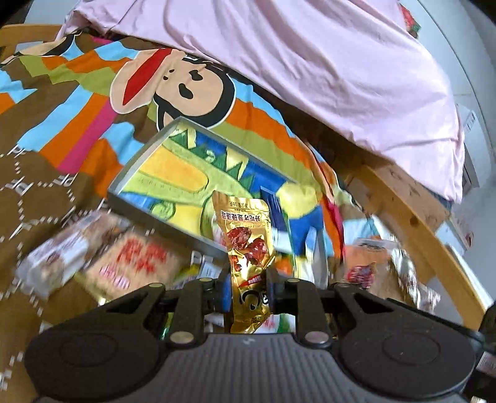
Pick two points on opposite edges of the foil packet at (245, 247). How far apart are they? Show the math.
True size ≈ 9.1 cm
Endpoints: (239, 197), (257, 328)
Apparent size = √((257 − 239)² + (328 − 197)²) = 132 px
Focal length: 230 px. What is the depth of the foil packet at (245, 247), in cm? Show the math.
Depth = focal length × true size / apparent size = 230 × 9.1 / 132 = 15.9 cm
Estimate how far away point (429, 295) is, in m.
0.328
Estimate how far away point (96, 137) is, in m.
0.297
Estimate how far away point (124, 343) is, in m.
0.051
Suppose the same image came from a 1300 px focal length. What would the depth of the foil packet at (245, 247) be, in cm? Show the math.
Depth = focal length × true size / apparent size = 1300 × 9.1 / 132 = 89.6 cm
